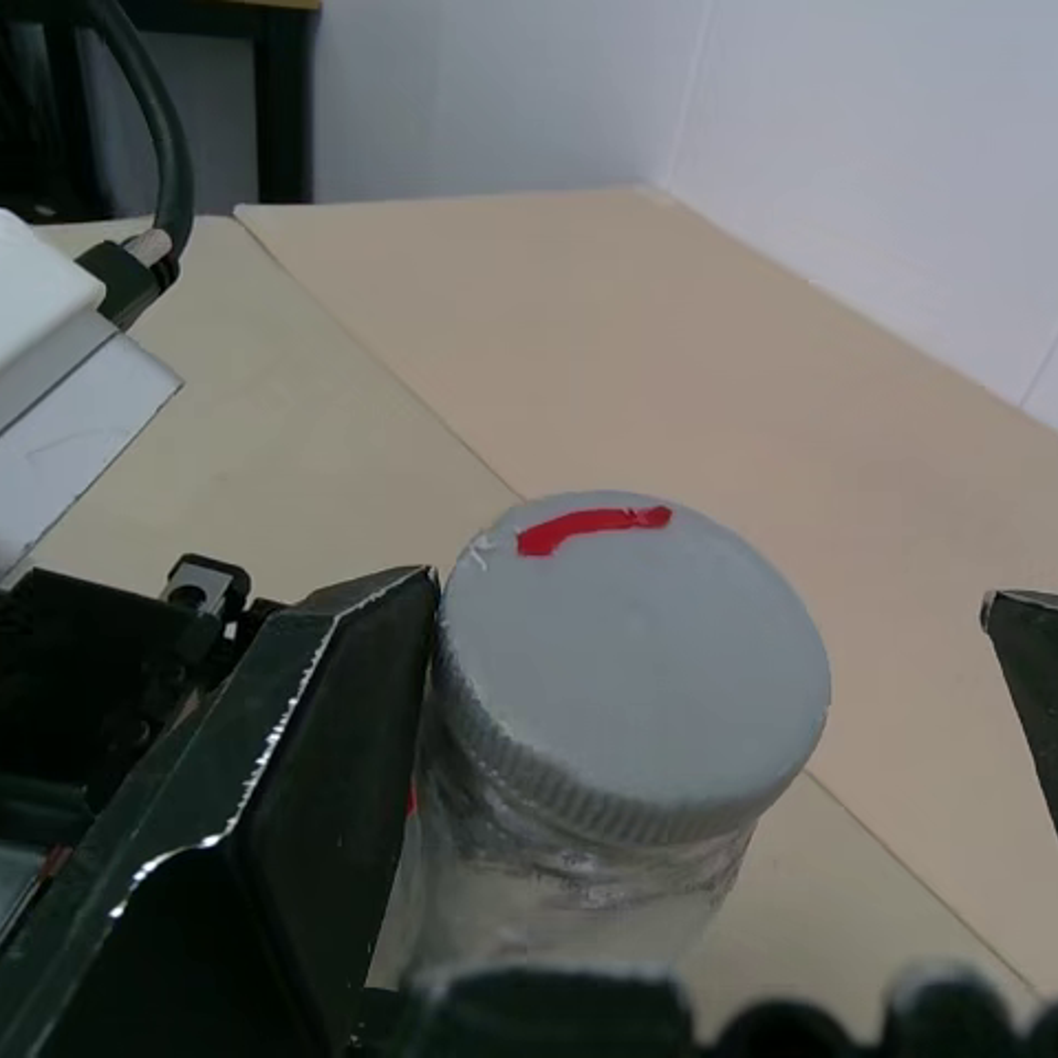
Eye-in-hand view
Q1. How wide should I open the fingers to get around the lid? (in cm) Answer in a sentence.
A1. I'd put it at 4 cm.

